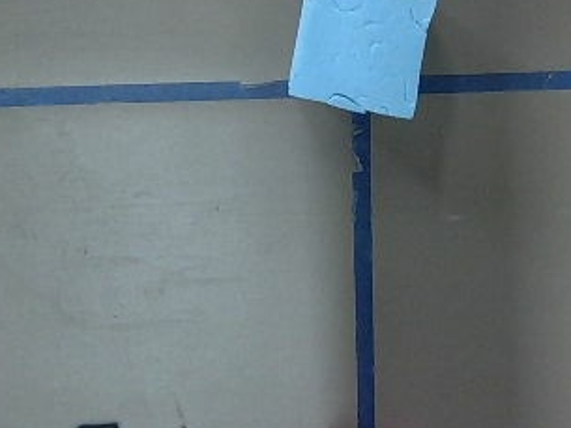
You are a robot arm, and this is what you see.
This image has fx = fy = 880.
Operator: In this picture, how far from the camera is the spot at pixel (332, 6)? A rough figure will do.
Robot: 39 centimetres
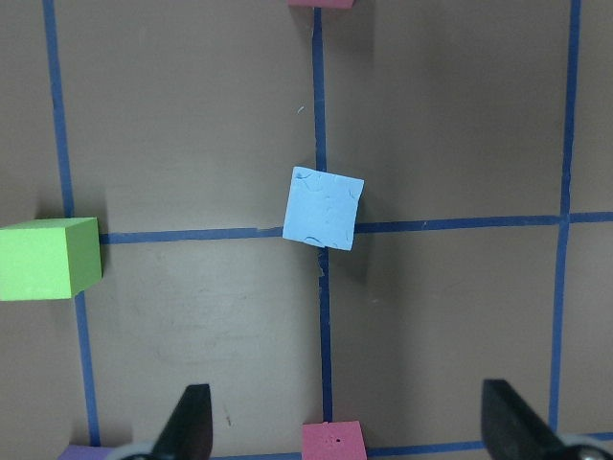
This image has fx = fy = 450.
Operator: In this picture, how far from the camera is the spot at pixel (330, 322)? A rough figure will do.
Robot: 45 centimetres
